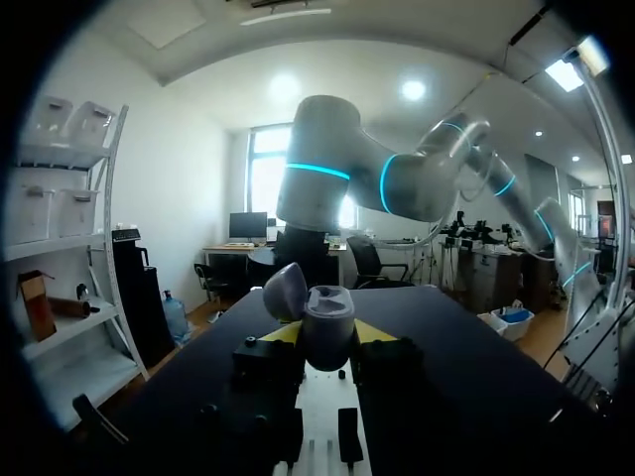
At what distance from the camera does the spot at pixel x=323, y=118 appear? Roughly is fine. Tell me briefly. The spot at pixel x=323, y=118 appears at a camera distance of 0.24 m.
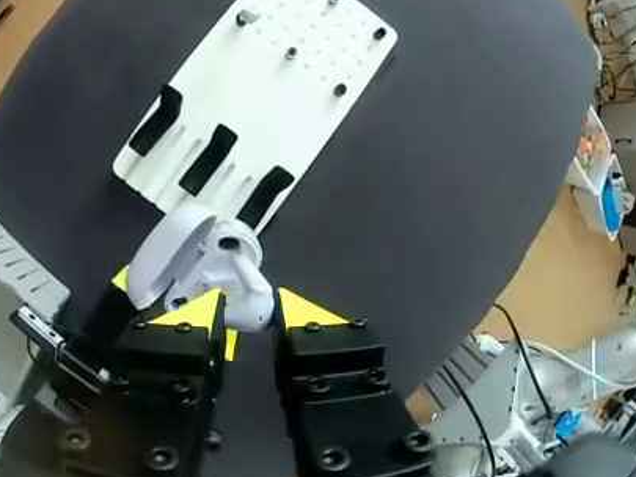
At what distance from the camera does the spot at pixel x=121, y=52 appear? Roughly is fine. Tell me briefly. The spot at pixel x=121, y=52 appears at a camera distance of 0.25 m.
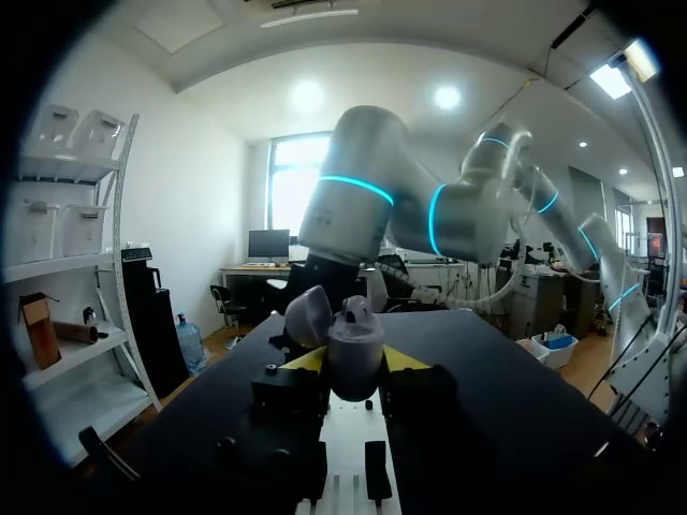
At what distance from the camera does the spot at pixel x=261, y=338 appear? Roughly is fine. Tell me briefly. The spot at pixel x=261, y=338 appears at a camera distance of 0.52 m.
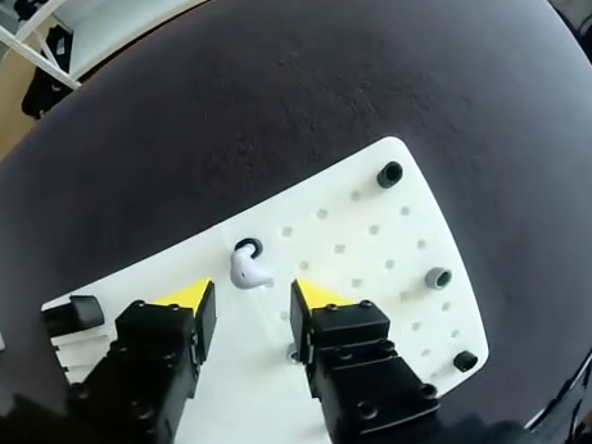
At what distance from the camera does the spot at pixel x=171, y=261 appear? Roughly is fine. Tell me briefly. The spot at pixel x=171, y=261 appears at a camera distance of 0.14 m.
